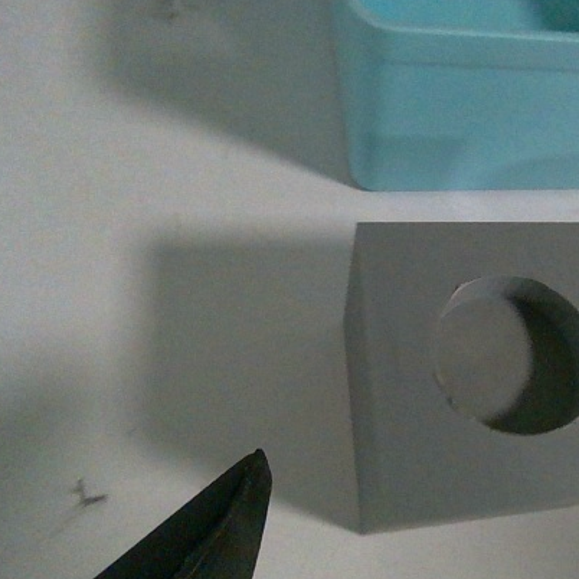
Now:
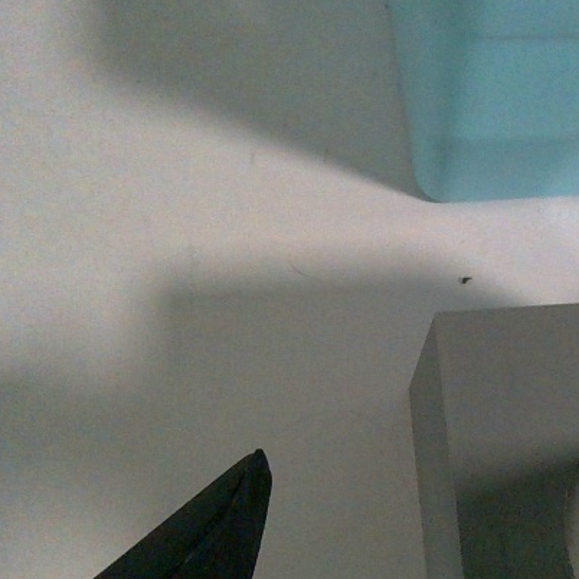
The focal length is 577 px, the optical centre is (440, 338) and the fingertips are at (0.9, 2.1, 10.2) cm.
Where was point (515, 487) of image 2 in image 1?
[405, 324]
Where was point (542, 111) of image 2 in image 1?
[435, 117]
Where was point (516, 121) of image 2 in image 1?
[417, 124]
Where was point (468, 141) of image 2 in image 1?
[385, 138]
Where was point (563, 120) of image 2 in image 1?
[451, 125]
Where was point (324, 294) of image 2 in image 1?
[279, 251]
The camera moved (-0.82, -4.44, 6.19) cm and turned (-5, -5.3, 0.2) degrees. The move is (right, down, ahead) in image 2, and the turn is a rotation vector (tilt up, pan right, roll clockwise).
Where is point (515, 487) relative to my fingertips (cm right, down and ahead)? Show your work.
In image 1: (405, 324)
Lens distortion: small
With the camera's turn undone = (405, 324) rotated by (5, 5.3, -0.2) degrees = (458, 273)
Shift in y = 273 - 487 = -214 px
Pixels from centre = 273 - 338 = -65 px
Depth = (focal length * move down - pixels from centre * move ahead) / shift = (577 * (-4.44) - (-65) * 6.19) / (-214) = (-2561.88 - (-402.35)) / (-214) = -2159.53 / (-214) = 10.1 cm
Right of the camera = (x - centre x) * depth / focal length = (515 - 440) * 10.1 / 577 = 1.3 cm
Down from the camera = (y - centre y) * depth / focal length = (487 - 338) * 10.1 / 577 = 2.6 cm
Offset = (right, down, depth) - fingertips = (1.3, 2.6, 10.1) - (0.9, 2.1, 10.2) = (0.4, 0.5, -0.1) cm
Between the fingers? yes
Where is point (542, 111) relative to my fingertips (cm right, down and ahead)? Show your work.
In image 1: (435, 117)
Lens distortion: small
With the camera's turn undone = (435, 117) rotated by (5, 5.3, -0.2) degrees = (488, 56)
Shift in y = 56 - 111 = -55 px
Pixels from centre = 56 - 338 = -282 px
Depth = (focal length * move down - pixels from centre * move ahead) / shift = (577 * (-4.44) - (-282) * 6.19) / (-55) = (-2561.88 - (-1745.58)) / (-55) = -816.3 / (-55) = 14.8 cm
Right of the camera = (x - centre x) * depth / focal length = (542 - 440) * 14.8 / 577 = 2.6 cm
Down from the camera = (y - centre y) * depth / focal length = (111 - 338) * 14.8 / 577 = -5.8 cm
Offset = (right, down, depth) - fingertips = (2.6, -5.8, 14.8) - (0.9, 2.1, 10.2) = (1.7, -7.9, 4.6) cm
Between the fingers? no
